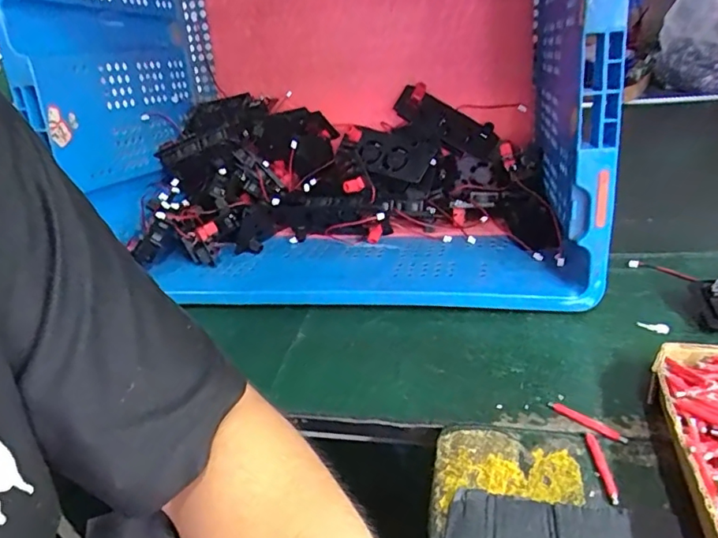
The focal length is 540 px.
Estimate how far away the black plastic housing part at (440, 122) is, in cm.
74.1
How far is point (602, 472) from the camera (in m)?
0.357
